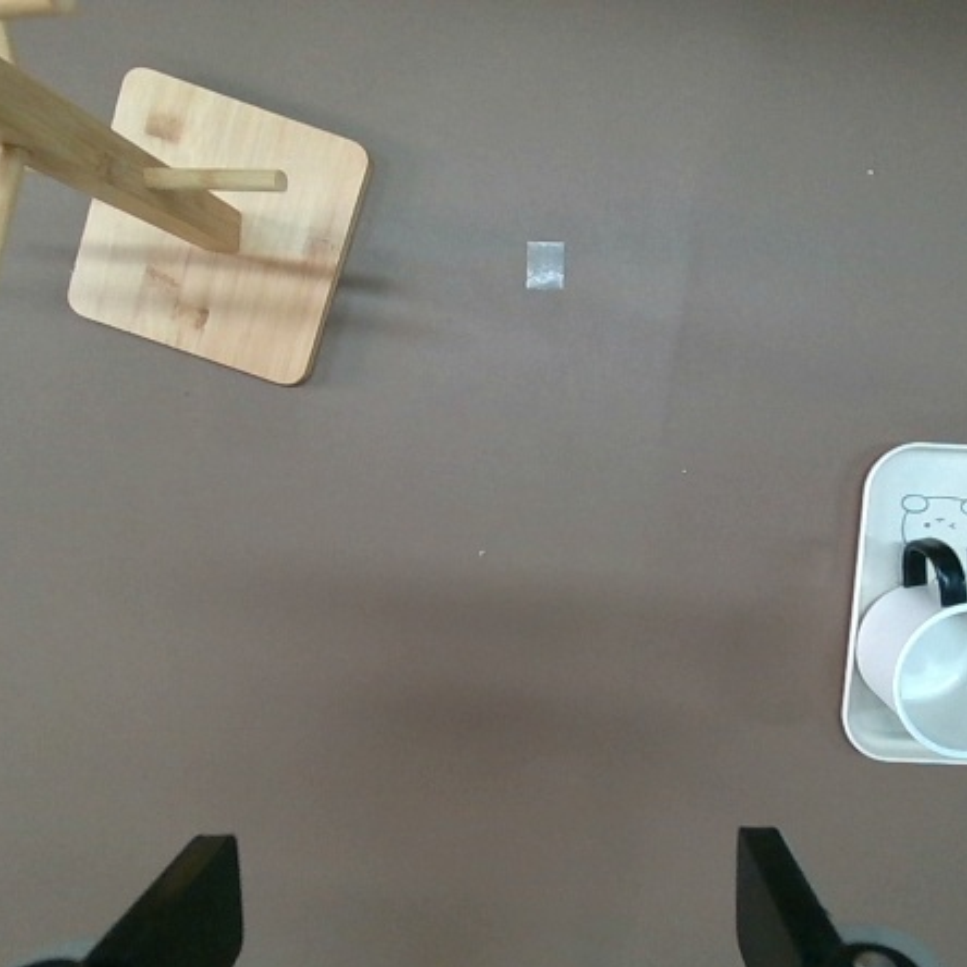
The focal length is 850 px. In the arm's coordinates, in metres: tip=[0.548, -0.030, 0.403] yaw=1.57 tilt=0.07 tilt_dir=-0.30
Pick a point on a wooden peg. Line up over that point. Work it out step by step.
Wooden peg: at (170, 179)
Going straight down, the gripper lands at: (543, 533)
Offset right in the picture ≈ -0.168 m
Offset up in the picture ≈ 0.195 m
Picture right, in the arm's axes = (cos(yaw), sin(yaw)) = (cos(1.57), sin(1.57)) = (0.001, 1.000)
Picture up, in the arm's axes = (-sin(yaw), cos(yaw)) = (-1.000, 0.001)
Move = offset right × picture right + offset up × picture up = -0.168 × (0.001, 1.000) + 0.195 × (-1.000, 0.001) = (-0.195, -0.168) m
Target = tip + move = (0.548, -0.030) + (-0.195, -0.168) = (0.353, -0.198) m
Distance to move = √((-0.195)² + (-0.168)²) = 0.257 m
Lined up already (within 0.02 m)? 0.257 ≥ 0.02, so no
